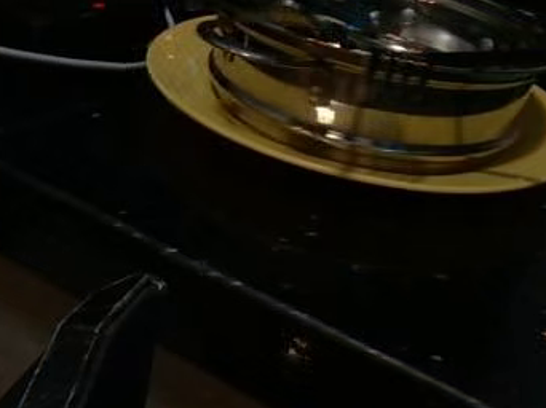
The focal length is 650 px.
the surface at x=69, y=367 depth value: 0.078 m
the surface at x=63, y=50 depth: 0.324 m
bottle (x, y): no bottle in view
depth to the yellow plate located at x=545, y=147: 0.288 m
